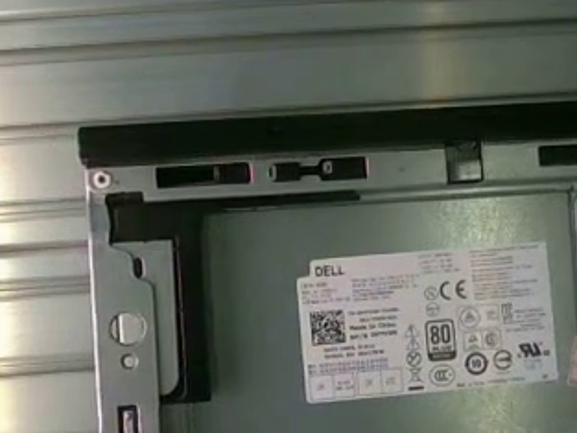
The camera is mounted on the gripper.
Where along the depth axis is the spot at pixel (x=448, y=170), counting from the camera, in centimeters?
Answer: approx. 22.0 cm
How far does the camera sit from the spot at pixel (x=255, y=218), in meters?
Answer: approx. 0.217 m
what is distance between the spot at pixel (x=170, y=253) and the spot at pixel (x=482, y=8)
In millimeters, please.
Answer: approx. 273 mm
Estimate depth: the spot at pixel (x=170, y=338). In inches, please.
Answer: approx. 7.8 in
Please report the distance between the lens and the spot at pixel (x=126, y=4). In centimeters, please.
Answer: approx. 37.2 cm
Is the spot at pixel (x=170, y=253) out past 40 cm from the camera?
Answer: no
